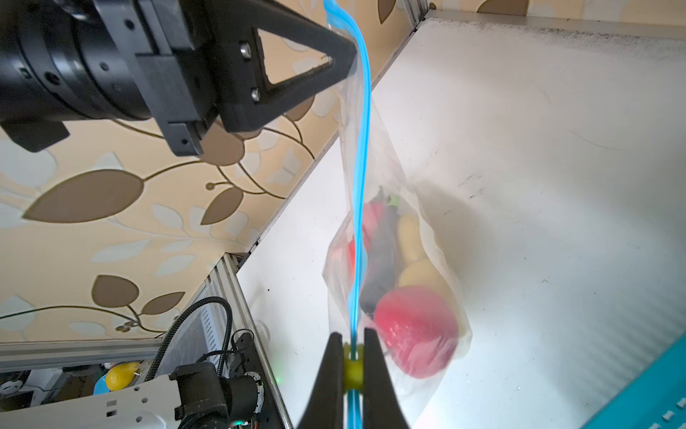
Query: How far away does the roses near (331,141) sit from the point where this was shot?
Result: I can't tell, because I don't see any roses.
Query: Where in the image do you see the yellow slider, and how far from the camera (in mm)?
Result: (353,368), 78 mm
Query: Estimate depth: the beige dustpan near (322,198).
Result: The camera can't see the beige dustpan from here.
